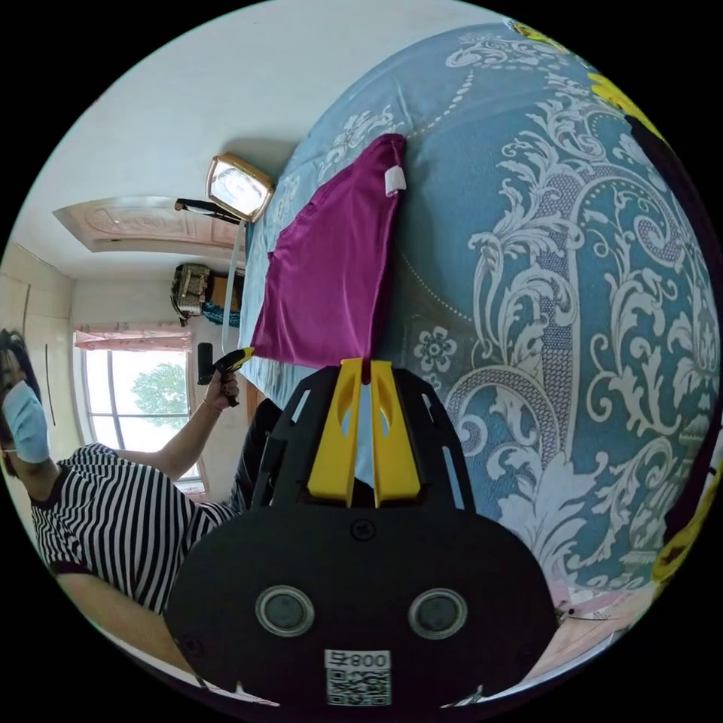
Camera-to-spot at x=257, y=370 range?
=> 713 millimetres
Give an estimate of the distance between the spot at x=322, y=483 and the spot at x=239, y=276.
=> 2998 millimetres
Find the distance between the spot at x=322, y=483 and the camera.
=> 62 millimetres
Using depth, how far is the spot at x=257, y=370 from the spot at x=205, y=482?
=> 4105 millimetres
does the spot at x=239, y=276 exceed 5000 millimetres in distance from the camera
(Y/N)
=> N
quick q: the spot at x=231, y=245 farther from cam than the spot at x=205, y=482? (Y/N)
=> N
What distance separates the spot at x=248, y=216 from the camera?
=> 990 millimetres
